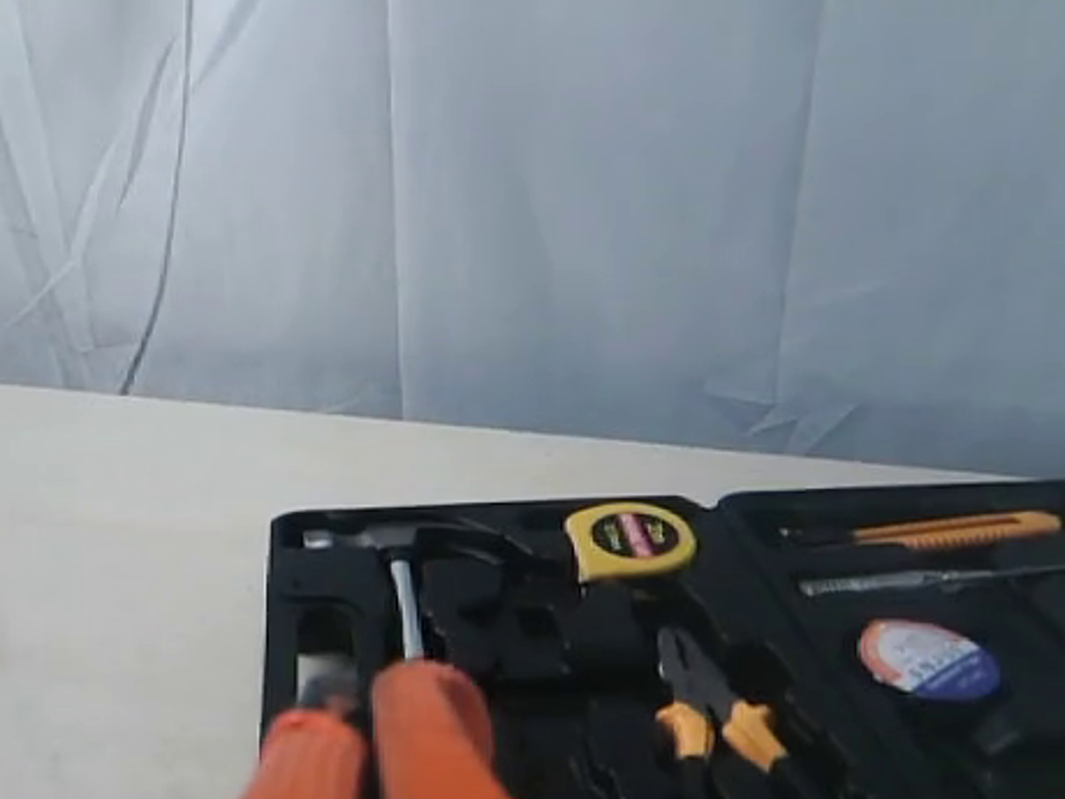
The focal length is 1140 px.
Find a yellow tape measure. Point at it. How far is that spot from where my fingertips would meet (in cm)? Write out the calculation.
Where the fingertips would meet: at (371, 755), depth ≈ 12.0 cm
Yellow tape measure: at (623, 540), depth ≈ 53.1 cm
Ahead = object depth - fingertip depth = 53.1 - 12.0 = 41.1 cm
Right of the fingertips ≈ 11.6 cm
Down from the fingertips ≈ 0.9 cm
Distance = √(ahead² + right² + down²) = √(41.1² + 11.6² + 0.9²) = 42.7 cm
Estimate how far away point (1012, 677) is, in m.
0.44
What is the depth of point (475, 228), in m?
0.74
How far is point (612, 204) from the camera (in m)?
0.71
